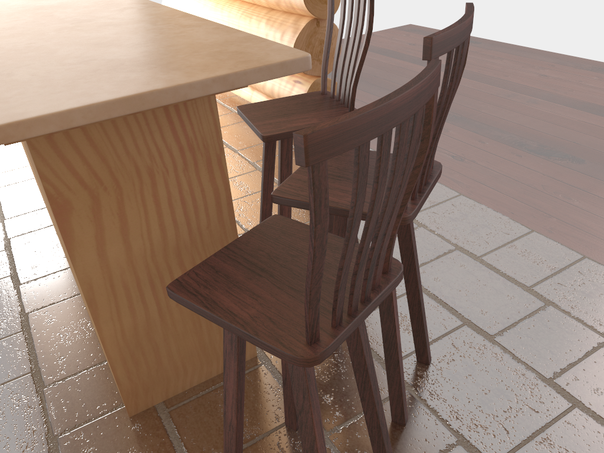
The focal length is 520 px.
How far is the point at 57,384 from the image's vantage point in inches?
83.0

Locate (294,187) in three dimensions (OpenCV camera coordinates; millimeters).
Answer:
(-22, -116, 1568)

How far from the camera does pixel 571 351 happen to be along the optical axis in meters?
2.07

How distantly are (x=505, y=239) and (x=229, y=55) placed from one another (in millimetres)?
1944

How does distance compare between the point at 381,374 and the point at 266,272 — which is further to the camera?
the point at 381,374

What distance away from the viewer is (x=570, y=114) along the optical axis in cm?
414

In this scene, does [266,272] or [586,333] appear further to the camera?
[586,333]

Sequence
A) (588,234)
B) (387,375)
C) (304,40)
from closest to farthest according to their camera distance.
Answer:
(387,375) → (588,234) → (304,40)

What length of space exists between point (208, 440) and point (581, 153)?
3.07 meters

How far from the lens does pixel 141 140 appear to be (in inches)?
59.9

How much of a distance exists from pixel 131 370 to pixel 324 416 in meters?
0.71

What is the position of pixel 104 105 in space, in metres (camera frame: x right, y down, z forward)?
(-0.41, -0.25, 1.09)

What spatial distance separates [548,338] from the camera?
213cm

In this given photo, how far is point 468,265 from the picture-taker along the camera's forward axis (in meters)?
2.58

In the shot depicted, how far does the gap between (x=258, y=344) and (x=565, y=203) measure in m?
2.56

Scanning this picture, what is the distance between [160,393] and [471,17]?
1640mm

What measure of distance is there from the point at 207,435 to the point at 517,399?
1.12 metres

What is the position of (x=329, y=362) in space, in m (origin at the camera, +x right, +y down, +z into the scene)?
(0.11, 0.55, 2.11)

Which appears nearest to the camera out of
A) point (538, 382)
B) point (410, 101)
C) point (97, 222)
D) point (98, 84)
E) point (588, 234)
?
point (410, 101)

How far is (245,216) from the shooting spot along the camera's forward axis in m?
3.14

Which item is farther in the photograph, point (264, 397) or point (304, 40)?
point (304, 40)

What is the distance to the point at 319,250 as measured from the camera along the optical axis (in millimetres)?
831

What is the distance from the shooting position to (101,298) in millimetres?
1673
